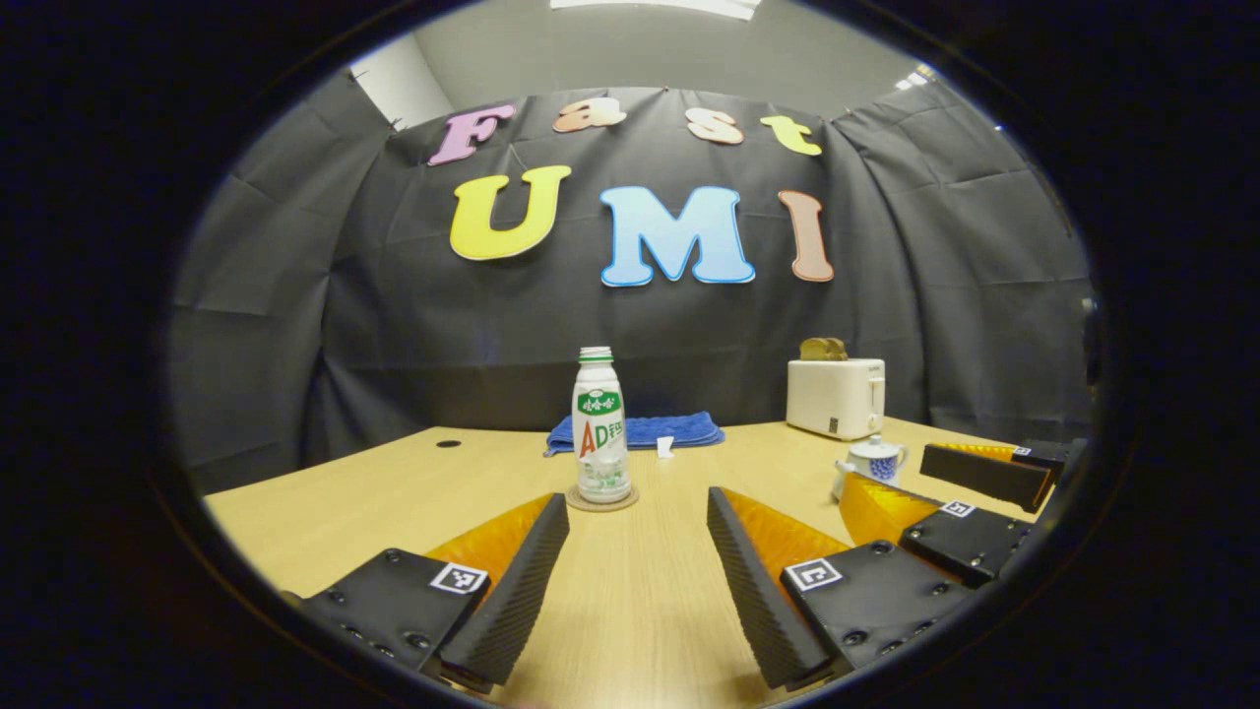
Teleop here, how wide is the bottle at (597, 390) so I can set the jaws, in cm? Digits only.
6.1
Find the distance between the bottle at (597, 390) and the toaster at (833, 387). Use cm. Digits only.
44.8
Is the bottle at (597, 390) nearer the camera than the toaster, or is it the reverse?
bottle
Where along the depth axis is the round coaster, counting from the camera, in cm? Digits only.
38.3
